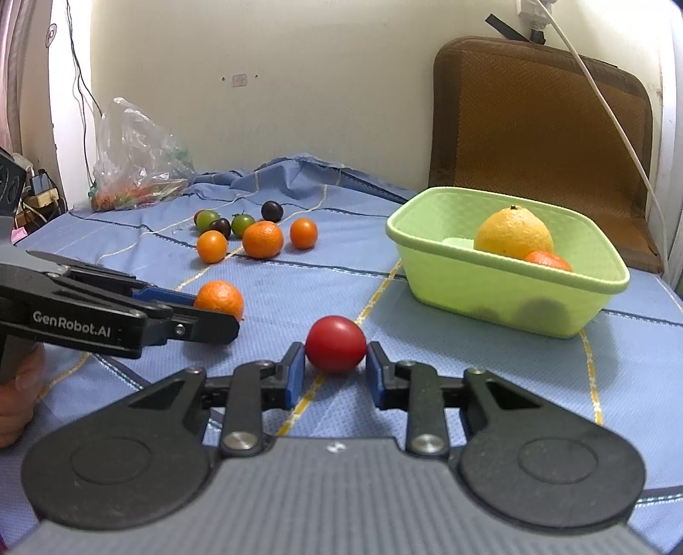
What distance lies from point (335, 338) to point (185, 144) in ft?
2.170

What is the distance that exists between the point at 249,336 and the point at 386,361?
0.111 m

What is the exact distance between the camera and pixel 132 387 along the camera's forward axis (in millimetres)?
156

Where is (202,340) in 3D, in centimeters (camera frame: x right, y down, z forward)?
(-6.7, 3.3, 15.1)

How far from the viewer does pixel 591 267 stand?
0.659 feet

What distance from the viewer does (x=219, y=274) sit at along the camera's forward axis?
27.4cm

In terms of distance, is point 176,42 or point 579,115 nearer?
point 579,115

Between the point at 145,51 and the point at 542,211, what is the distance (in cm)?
85.5

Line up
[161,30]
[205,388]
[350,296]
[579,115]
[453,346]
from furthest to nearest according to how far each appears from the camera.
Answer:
[161,30], [579,115], [350,296], [453,346], [205,388]

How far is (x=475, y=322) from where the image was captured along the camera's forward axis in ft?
0.653

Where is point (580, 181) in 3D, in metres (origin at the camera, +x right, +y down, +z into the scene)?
(0.375, -0.142, 0.364)

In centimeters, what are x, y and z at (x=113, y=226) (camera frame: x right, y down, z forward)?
(-36.1, -7.8, 42.7)

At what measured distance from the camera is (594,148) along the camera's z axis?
330 millimetres

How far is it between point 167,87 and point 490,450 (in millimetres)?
792

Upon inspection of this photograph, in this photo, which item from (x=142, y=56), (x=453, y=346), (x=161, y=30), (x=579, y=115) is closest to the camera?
(x=453, y=346)

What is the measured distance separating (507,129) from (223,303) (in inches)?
17.07

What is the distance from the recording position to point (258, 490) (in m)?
0.042

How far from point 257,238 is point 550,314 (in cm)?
24.5

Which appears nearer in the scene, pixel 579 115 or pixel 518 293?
pixel 518 293

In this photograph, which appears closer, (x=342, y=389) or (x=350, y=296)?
(x=342, y=389)

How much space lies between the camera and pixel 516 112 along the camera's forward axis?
356mm

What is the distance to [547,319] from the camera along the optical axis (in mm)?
168

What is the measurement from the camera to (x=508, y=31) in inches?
12.25
